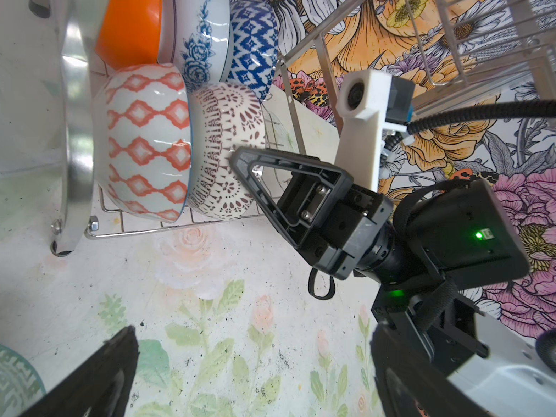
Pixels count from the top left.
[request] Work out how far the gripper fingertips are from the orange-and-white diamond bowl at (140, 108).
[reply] It measures 5.2 in.
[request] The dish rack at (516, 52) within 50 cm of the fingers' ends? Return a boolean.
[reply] true
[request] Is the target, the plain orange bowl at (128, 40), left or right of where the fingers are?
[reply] Left, that's it.
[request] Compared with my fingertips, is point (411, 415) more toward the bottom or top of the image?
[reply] Point (411, 415) is closer to the bottom edge than the fingertips.
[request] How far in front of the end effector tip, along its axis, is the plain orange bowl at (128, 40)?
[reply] I'd say 6.1 in.
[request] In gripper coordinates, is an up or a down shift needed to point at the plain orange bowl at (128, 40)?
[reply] For pointing at the plain orange bowl at (128, 40), the required vertical shift in the gripper's frame is up.
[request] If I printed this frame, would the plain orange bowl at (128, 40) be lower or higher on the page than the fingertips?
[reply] The plain orange bowl at (128, 40) is higher in the frame.
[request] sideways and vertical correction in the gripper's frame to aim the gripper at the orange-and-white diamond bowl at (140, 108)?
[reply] Move the gripper 2.6 in left and 2.8 in up.
